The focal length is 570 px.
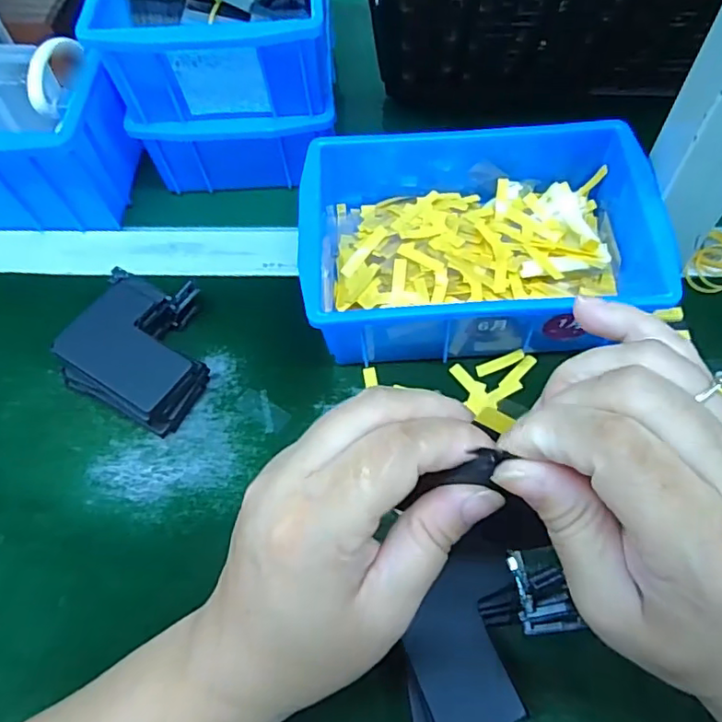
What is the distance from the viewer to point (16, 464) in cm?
33.8

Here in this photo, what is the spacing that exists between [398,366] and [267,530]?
0.197 meters

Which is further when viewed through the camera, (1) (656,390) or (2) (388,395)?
(2) (388,395)

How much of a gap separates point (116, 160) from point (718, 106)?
1.212ft

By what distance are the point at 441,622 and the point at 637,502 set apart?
137mm

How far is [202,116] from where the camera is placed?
1.226 ft

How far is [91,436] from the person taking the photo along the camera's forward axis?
34.2 cm

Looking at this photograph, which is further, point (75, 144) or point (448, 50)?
point (448, 50)

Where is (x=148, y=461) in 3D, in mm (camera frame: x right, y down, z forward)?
(-117, 57, 332)

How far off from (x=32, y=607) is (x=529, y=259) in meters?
0.327

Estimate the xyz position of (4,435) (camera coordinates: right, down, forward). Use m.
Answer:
(-0.202, 0.043, 0.348)

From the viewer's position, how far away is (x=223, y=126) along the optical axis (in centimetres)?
37.9

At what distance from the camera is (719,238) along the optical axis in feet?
1.225

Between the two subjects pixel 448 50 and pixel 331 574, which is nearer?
pixel 331 574

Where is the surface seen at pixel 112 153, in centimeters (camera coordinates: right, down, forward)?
(-16.5, -14.1, 40.8)

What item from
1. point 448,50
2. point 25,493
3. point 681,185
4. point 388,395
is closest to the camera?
point 388,395

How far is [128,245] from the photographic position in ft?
1.333

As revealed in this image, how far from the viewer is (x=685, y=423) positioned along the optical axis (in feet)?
0.467

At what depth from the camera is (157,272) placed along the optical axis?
1.257 feet

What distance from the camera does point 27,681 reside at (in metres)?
0.281

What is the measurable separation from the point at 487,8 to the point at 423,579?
0.325m

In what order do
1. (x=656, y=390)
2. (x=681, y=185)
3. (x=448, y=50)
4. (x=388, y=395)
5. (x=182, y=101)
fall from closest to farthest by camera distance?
1. (x=656, y=390)
2. (x=388, y=395)
3. (x=681, y=185)
4. (x=182, y=101)
5. (x=448, y=50)

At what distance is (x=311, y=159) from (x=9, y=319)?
8.49 inches
